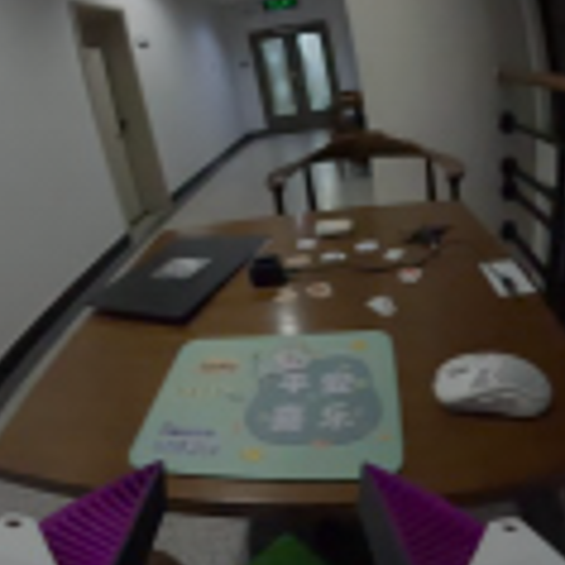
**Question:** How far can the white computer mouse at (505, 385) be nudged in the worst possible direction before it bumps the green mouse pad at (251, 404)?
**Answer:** 3.7 centimetres.

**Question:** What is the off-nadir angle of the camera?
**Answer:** 63 deg.

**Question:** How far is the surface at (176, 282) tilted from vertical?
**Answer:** 89 deg.

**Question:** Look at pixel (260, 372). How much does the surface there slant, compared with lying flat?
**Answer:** 1 deg.

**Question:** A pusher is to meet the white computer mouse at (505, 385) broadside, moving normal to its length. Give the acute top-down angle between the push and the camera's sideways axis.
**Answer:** 66 deg.

